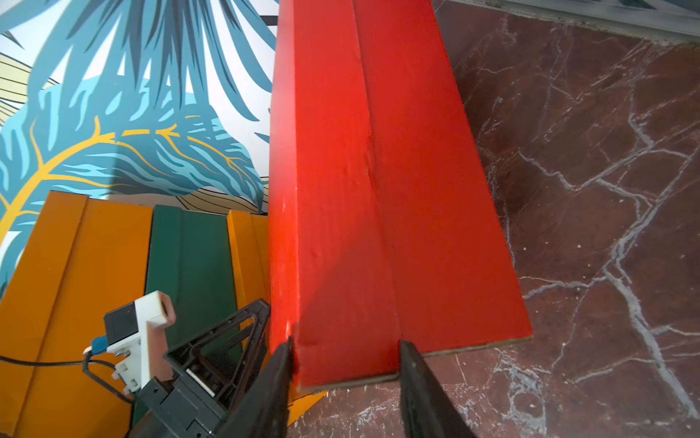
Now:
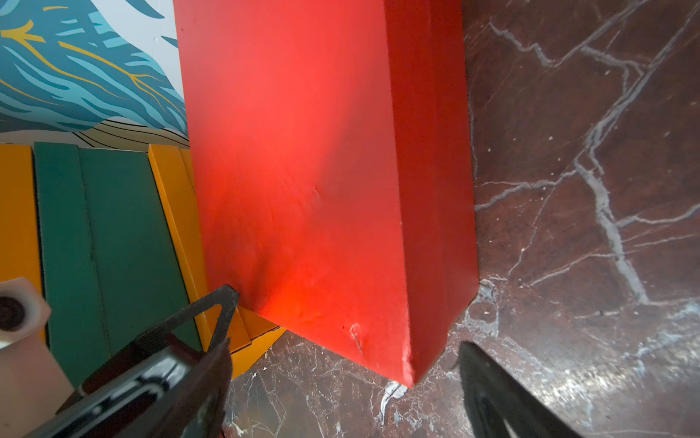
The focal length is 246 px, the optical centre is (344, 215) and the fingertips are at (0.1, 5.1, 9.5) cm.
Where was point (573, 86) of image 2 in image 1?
[593, 207]
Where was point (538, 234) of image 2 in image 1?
[577, 331]
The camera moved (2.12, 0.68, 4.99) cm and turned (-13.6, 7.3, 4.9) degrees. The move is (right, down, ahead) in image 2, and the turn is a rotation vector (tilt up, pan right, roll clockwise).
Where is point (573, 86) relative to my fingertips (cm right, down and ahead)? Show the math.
Match in image 1: (593, 207)
Lens distortion: small, but non-square pixels can throw off triangulation
Depth ≈ 15.0 cm
Right of the camera ≈ 14.0 cm
Down from the camera ≈ -7.4 cm
From the fingertips = (right, down, depth) − fingertips = (14.0, -7.4, 15.0) − (0.1, 5.1, 9.5) = (13.9, -12.5, 5.5) cm
If I closed now, would that point be between the fingertips? no
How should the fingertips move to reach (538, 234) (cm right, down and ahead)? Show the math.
Match in image 1: (577, 331)
Lens distortion: small
Without the rotation = (577, 331) rotated by (13.6, -7.3, -4.9) degrees = (517, 243)
Disparity in x = 517 − 538 = -21 px
Pixels from centre = 517 − 344 = 173 px
Depth = (focal length × move right − pixels from centre × move ahead) / disparity = (246 × 2.12 − 173 × 4.99) / (-21) = (521.52 − 863.27) / (-21) = -341.75 / (-21) = 16.3 cm
Right of the camera = (x − centre x) × depth / focal length = (538 − 344) × 16.3 / 246 = 12.9 cm
Down from the camera = (y − centre y) × depth / focal length = (234 − 215) × 16.3 / 246 = 1.3 cm
From the fingertips = (right, down, depth) − fingertips = (12.9, 1.3, 16.3) − (0.1, 5.1, 9.5) = (12.8, -3.8, 6.8) cm
If I closed now, would that point be between the fingertips? no
